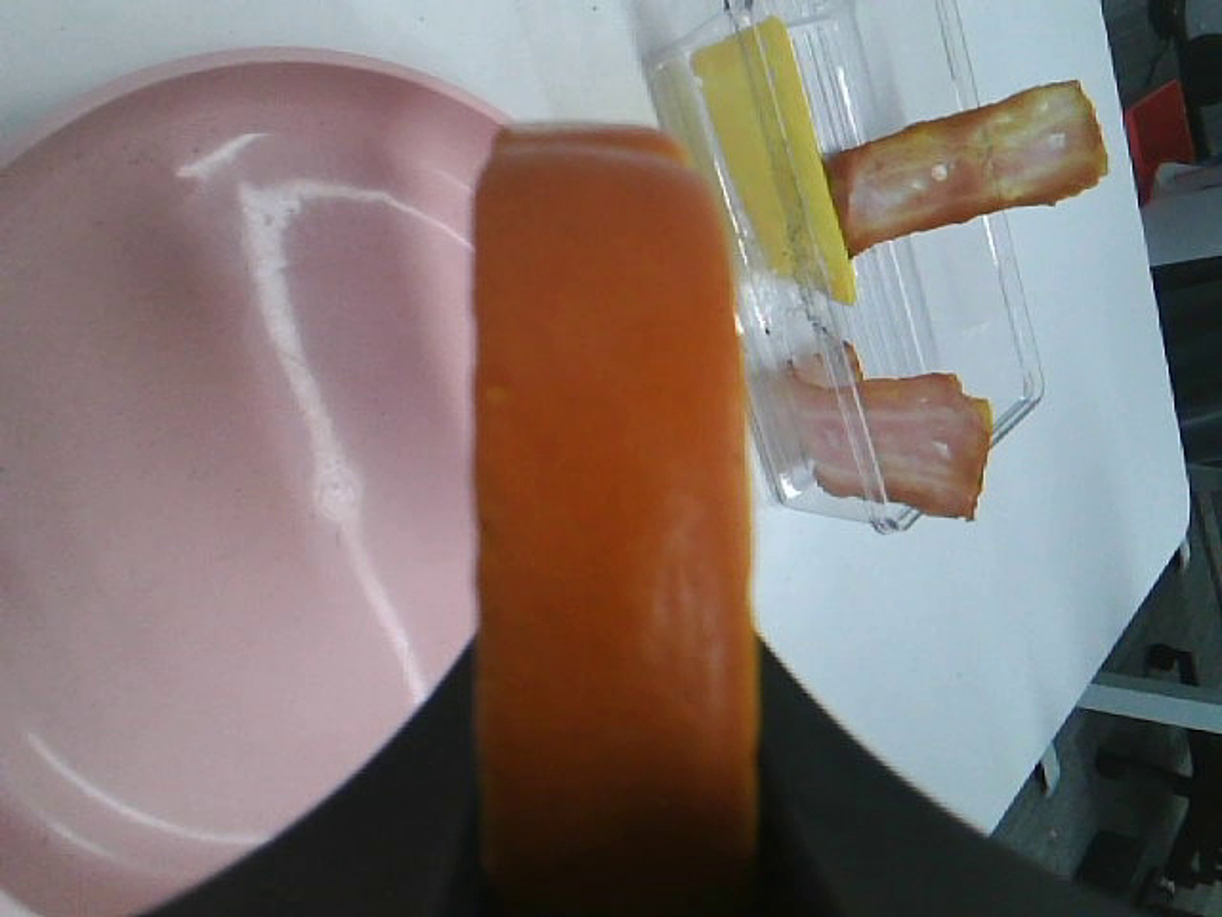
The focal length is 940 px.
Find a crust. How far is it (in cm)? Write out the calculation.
Position in the image: (611, 480)
Endpoints: (478, 521), (751, 521)
Apparent size = 751 − 478 = 273 px
Actual size ≈ 2.0 cm
Depth = focal length × actual size ÷ apparent size = 940 × 2.0 ÷ 273 = 6.9 cm
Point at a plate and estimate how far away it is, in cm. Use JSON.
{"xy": [172, 499], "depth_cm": 21.3}
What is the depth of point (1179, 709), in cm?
158.6
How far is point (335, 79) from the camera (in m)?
0.221
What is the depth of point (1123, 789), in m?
2.289
